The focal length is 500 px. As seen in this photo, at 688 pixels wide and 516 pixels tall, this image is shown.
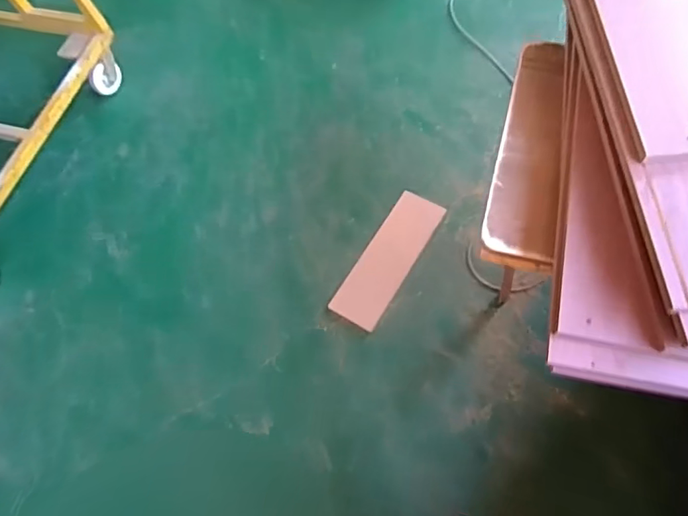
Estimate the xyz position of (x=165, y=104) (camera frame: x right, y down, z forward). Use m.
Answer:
(-0.721, -0.627, 2.112)

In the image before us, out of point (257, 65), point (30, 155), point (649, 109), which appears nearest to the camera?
point (649, 109)

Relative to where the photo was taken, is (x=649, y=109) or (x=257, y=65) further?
(x=257, y=65)

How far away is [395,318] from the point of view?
1580mm

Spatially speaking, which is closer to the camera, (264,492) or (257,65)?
(264,492)

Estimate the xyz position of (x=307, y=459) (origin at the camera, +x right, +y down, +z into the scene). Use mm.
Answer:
(-98, 572, 1415)

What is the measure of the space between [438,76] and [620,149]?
1.49 meters

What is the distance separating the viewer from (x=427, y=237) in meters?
1.72

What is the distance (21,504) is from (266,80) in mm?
1681

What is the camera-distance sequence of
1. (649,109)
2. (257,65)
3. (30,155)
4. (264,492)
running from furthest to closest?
(257,65), (30,155), (264,492), (649,109)

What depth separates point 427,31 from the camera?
2184mm

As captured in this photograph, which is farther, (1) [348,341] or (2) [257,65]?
(2) [257,65]

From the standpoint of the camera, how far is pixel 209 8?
2280mm

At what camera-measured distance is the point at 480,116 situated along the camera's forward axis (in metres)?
1.88

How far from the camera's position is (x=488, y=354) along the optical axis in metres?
1.52

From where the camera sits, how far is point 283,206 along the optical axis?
1.80 metres

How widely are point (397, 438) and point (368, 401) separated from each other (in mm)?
139

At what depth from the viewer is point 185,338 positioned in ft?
5.44

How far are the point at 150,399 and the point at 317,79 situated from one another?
1.38 meters

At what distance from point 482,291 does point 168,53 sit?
166.8cm

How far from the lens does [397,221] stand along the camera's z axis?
1749 mm

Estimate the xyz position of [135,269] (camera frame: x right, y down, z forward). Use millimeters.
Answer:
(-712, 40, 1789)

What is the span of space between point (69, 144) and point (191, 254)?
28.42 inches
